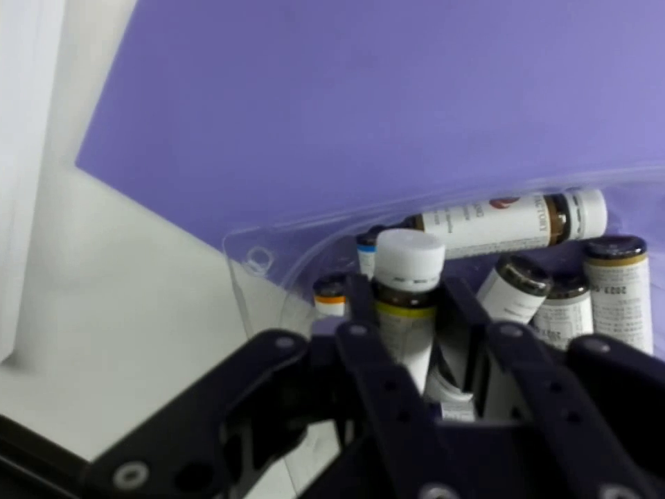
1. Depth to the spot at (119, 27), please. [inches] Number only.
8.9
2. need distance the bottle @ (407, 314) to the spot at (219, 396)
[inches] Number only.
3.1
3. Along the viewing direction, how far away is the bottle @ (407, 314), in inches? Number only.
6.3
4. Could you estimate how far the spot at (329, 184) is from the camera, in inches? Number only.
9.4
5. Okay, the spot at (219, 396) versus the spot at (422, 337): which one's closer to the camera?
spot at (219, 396)
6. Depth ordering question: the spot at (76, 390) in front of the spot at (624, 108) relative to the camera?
no
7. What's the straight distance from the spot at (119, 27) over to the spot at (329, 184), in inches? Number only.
4.6
